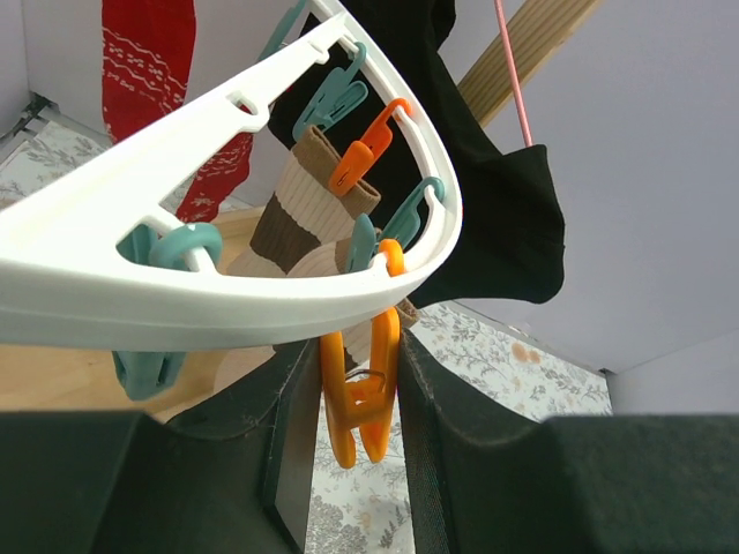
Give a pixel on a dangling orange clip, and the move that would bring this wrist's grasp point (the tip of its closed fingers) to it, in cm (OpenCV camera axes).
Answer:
(367, 398), offset (0.3, 1.6, -1.7)

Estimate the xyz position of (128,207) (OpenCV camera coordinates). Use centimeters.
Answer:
(-4.1, -1.3, 8.0)

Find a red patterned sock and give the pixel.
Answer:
[149,58]

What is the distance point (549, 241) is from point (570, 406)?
703 millimetres

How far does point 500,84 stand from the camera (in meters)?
0.405

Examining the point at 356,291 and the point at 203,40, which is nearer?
the point at 356,291

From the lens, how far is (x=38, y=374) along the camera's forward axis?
1.494 feet

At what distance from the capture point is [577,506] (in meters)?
0.029

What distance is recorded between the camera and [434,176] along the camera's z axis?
200mm

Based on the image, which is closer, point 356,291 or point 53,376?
point 356,291

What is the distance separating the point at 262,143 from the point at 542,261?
0.474 meters

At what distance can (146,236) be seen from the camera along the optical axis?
8.7cm

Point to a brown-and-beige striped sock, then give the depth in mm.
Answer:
[305,214], 307 mm

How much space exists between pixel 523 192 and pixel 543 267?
0.160 ft

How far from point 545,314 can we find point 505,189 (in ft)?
2.119

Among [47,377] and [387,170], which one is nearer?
[387,170]

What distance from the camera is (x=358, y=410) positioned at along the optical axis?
131 mm

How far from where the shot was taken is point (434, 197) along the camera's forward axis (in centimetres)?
18.3

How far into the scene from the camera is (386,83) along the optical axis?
0.826ft

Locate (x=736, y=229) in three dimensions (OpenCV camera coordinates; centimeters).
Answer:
(54.7, -7.6, 65.1)
